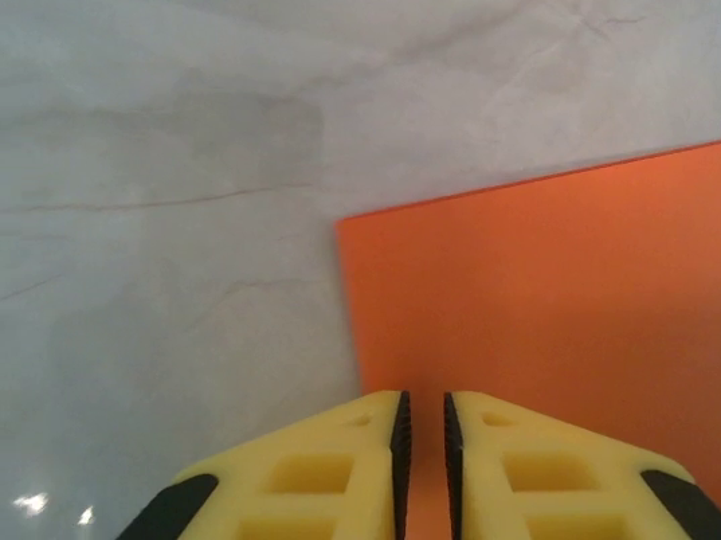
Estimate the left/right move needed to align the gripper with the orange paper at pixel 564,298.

0.03 m right

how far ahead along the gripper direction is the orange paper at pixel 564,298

Approx. 0.02 m

